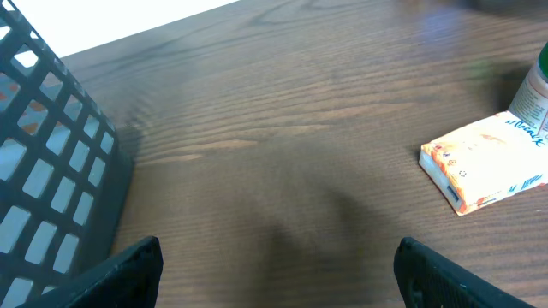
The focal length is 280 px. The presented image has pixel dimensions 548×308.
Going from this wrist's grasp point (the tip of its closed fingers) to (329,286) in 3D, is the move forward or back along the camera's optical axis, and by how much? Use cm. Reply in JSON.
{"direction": "forward", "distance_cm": 9.9}

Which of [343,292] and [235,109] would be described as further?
[235,109]

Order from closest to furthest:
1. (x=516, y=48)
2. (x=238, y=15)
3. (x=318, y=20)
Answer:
(x=516, y=48) < (x=318, y=20) < (x=238, y=15)

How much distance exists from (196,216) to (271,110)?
138mm

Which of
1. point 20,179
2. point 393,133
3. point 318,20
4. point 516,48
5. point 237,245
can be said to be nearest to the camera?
point 20,179

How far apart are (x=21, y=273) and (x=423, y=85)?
0.350 meters

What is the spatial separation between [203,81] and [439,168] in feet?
0.987

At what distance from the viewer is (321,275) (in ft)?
0.654

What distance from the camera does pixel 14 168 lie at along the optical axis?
17.1cm

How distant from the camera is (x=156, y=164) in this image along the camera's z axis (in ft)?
1.010

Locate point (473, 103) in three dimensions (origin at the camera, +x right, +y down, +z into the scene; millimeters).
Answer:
(180, -47, 250)

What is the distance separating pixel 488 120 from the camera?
0.686ft

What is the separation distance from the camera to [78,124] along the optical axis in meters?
0.232

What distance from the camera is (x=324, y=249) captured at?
0.210m

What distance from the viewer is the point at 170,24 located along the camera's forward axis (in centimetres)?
51.4

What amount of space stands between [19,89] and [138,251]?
177 mm

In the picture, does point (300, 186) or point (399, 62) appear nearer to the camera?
point (300, 186)

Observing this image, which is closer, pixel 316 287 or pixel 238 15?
pixel 316 287

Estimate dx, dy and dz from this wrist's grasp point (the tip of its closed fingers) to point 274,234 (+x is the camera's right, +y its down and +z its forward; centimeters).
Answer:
(0.0, 3.2, 13.1)

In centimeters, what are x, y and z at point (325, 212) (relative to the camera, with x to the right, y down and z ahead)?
(4.1, 4.7, 22.6)

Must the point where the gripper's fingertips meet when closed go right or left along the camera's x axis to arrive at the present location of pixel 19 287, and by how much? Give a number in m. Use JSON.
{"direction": "left", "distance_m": 0.151}

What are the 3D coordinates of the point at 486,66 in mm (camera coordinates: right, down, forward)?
(208, -87, 271)

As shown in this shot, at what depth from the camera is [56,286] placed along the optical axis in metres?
0.189

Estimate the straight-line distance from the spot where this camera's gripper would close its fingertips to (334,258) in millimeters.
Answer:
125

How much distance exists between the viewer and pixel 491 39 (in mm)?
291

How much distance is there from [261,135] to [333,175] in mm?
91

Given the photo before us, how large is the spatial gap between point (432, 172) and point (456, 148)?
2.4 cm
